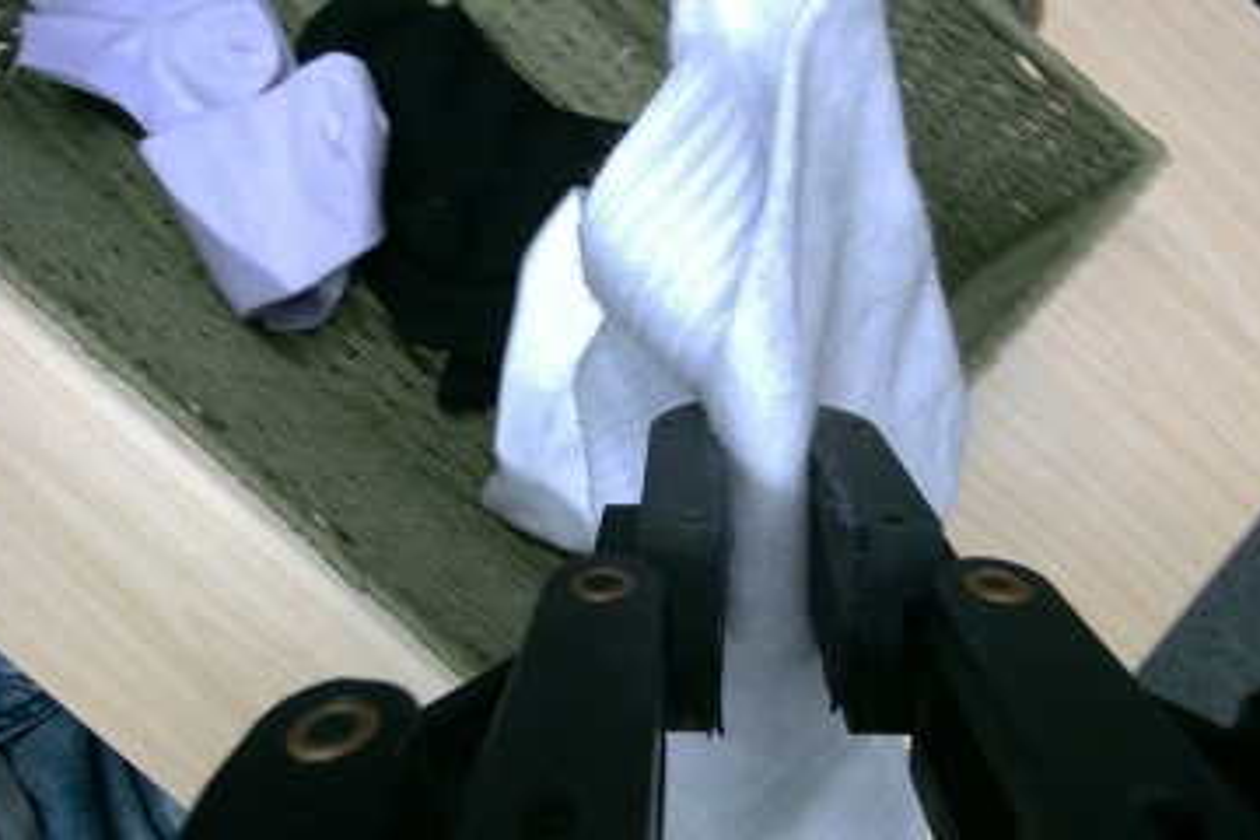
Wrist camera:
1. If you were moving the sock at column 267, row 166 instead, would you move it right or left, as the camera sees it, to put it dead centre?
right
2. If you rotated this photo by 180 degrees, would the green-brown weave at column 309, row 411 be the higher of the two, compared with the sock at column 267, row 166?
yes
